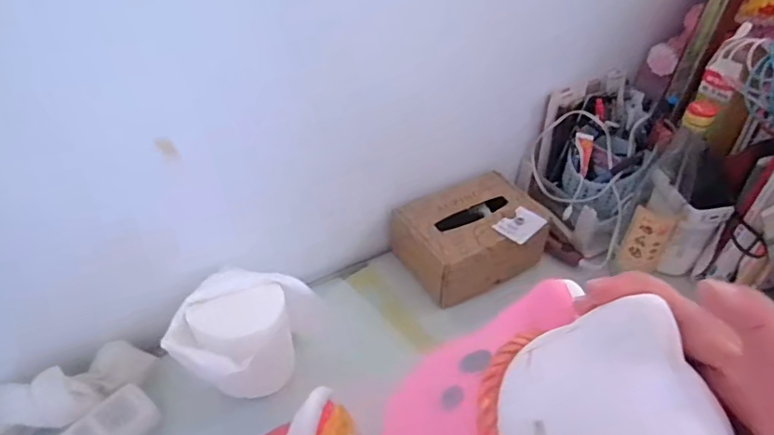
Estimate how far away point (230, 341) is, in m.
0.532
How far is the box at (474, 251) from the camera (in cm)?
74.5
